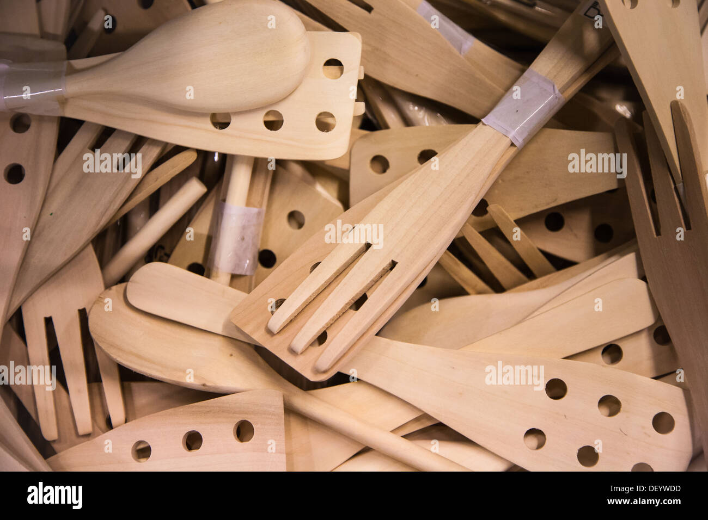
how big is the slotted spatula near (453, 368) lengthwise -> 293 mm
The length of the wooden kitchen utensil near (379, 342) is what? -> 293 mm
